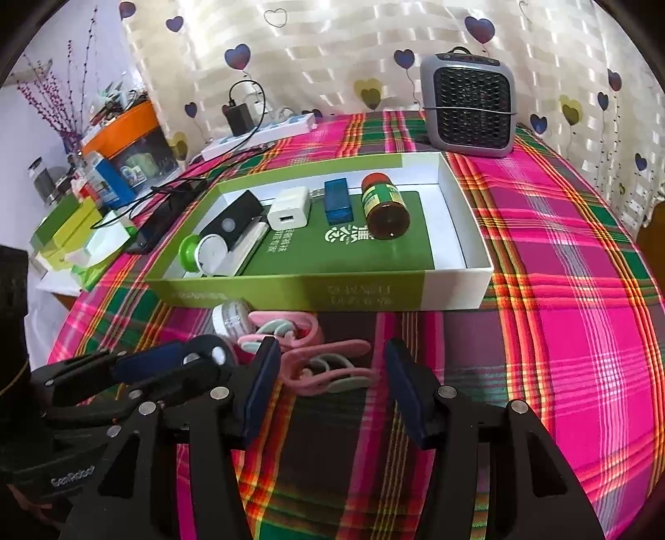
is the spot at (403, 81) behind the spot at (208, 389) depth-wise
Answer yes or no. Answer: yes
How far is it from the spot at (215, 77) over to the spot at (383, 160) in millimeters? Number only. Answer: 521
quick q: the spot at (383, 160) farther from cam than the spot at (171, 231)? Answer yes or no. Answer: no
What's the distance to the spot at (164, 258) from the camera position in millimeters? Number only. Answer: 187
Is the spot at (508, 452) nearer the camera than the spot at (215, 77) is? Answer yes or no. Answer: yes
